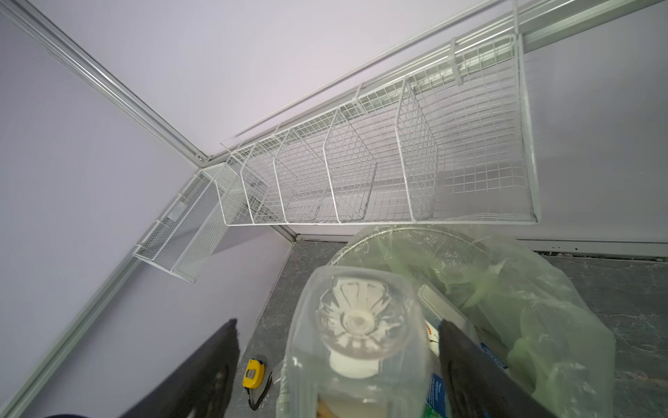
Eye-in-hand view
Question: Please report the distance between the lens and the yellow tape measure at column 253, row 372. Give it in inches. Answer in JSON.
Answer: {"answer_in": 24.3}

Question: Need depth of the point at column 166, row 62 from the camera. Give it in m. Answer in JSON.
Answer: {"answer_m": 0.454}

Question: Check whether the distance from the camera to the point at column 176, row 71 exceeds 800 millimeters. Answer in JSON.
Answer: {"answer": false}

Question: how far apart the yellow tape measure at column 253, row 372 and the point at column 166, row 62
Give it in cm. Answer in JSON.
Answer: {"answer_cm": 70.0}

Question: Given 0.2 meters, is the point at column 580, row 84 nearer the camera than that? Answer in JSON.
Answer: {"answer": false}

